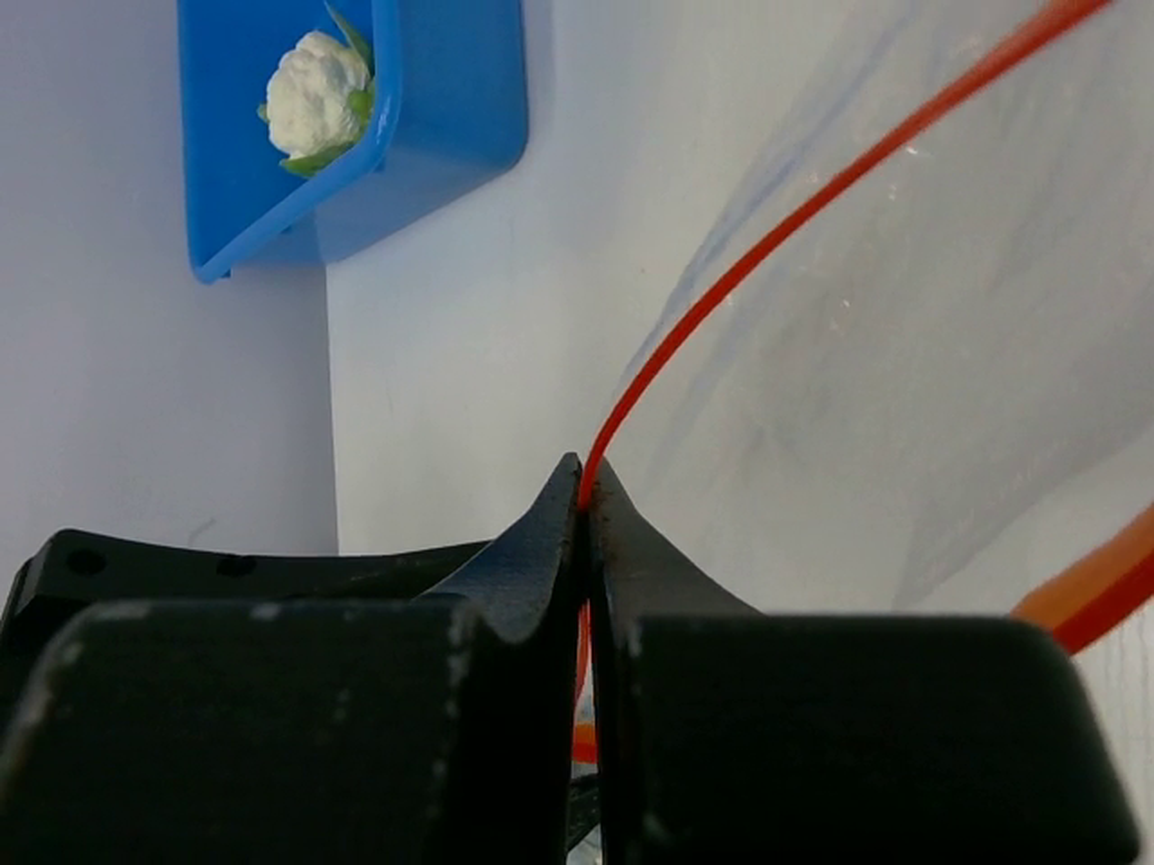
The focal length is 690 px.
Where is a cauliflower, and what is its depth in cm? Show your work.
Location: (314, 118)
Edges: (288, 156), (348, 47)
Apparent span = sqrt((348 - 288)**2 + (156 - 47)**2) = 124 px
Real span ~ 11.2 cm
Distance from the camera = focal length * real span / apparent span = 690 * 11.2 / 124 = 62.3 cm
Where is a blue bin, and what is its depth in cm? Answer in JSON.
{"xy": [451, 112], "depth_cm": 44.3}
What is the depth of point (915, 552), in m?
0.312
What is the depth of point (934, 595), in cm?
30.7
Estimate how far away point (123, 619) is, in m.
0.044
